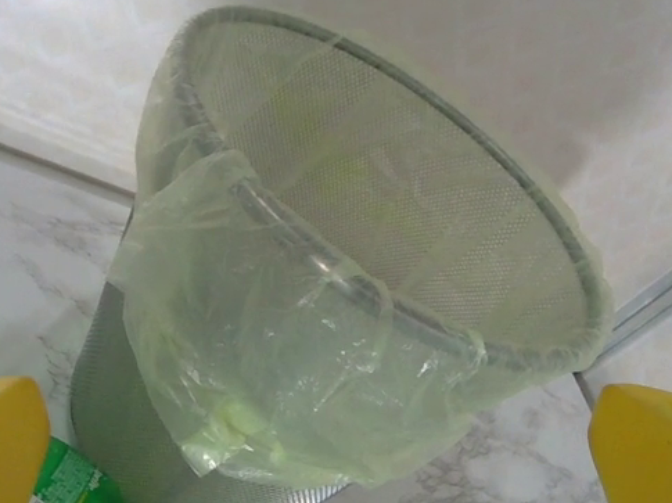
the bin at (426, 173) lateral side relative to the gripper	Right.
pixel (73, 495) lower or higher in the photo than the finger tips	Lower.
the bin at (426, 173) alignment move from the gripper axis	7.9 cm right; 8.7 cm down.
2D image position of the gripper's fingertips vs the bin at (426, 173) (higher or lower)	Lower.
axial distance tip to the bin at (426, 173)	31.7 cm.
